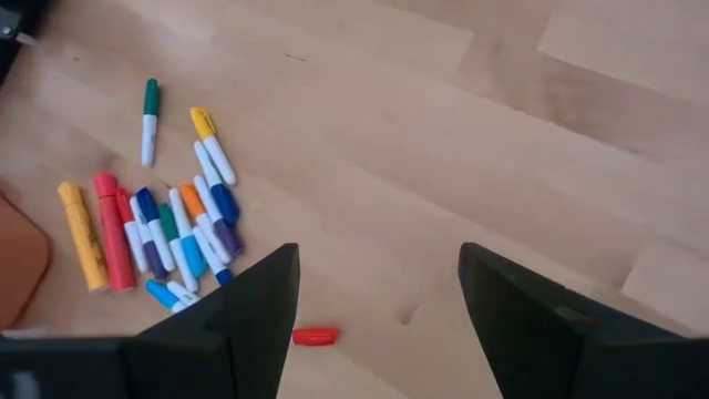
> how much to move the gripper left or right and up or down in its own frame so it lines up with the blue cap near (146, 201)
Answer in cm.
Left 21.1 cm / down 6.7 cm
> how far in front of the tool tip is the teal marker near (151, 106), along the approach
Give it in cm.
26.9 cm
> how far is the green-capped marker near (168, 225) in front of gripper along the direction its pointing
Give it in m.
0.208 m
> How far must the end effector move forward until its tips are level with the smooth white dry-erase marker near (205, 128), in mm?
243 mm
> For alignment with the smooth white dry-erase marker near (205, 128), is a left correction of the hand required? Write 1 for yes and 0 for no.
1
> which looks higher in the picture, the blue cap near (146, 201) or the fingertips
The blue cap near (146, 201)
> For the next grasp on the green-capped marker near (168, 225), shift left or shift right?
Left
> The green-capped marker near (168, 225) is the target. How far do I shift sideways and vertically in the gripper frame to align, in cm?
Left 18.5 cm / down 8.5 cm
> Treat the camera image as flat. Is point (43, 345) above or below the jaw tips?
Below
